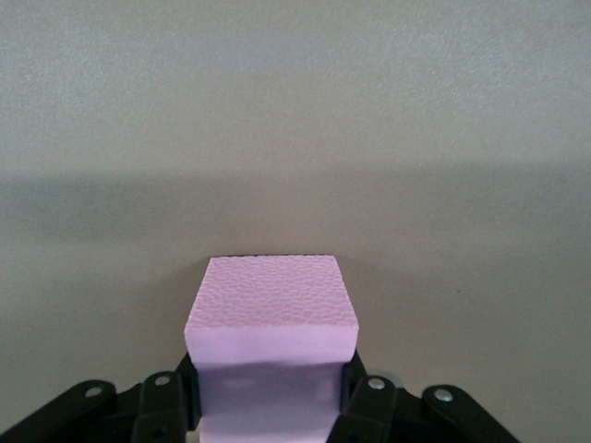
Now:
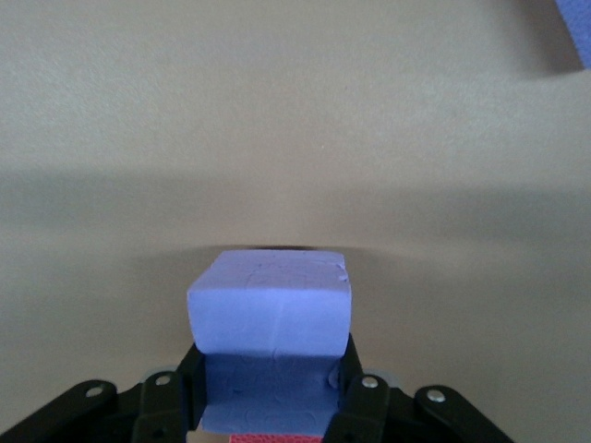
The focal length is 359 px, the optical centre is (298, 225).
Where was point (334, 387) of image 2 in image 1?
moved
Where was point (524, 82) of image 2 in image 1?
out of view
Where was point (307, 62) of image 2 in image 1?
out of view
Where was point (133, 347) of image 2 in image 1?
[48, 163]
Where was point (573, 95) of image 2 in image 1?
out of view
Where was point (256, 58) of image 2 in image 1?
out of view
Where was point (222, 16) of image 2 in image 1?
out of view
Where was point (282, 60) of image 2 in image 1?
out of view
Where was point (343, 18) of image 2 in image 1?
out of view
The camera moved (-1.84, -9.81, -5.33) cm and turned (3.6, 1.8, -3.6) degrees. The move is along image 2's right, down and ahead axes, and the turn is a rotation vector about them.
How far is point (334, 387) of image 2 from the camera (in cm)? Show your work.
Match in image 1: it moved, so can't triangulate
Depth by eye ~ 13.1 cm
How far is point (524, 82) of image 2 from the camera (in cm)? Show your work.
Match in image 1: out of view, so can't triangulate
Depth by eye ~ 18.9 cm
